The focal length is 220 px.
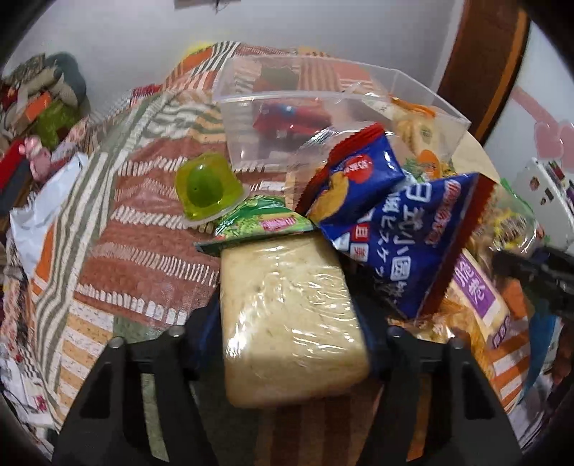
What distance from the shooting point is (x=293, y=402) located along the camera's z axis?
0.208 ft

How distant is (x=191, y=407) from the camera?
0.138 ft

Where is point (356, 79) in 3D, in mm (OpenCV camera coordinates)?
(99, -220, 251)

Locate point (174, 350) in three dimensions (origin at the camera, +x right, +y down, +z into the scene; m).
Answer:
(-0.040, 0.042, 0.062)

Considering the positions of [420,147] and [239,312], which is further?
[420,147]

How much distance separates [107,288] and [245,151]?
0.513ft

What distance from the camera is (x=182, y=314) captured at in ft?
0.363

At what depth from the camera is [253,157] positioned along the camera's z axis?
0.183m

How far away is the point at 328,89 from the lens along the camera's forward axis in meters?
0.260

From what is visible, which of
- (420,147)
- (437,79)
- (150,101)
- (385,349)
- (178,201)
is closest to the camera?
(385,349)

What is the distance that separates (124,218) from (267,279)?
0.485 ft

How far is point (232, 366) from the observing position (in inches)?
2.73

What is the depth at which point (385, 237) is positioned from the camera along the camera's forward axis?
83mm

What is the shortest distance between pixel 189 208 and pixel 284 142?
0.093 m

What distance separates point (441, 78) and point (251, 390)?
253.1cm

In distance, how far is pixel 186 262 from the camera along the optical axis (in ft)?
0.433

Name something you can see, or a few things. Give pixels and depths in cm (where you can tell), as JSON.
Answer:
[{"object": "pale wrapped biscuit block", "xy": [291, 319], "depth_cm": 7.9}, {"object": "red pack", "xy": [291, 118], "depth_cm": 15.3}, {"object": "clear plastic bin", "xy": [323, 115]}, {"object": "green jelly cup", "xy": [205, 186], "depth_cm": 13.9}]

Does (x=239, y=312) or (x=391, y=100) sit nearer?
(x=239, y=312)
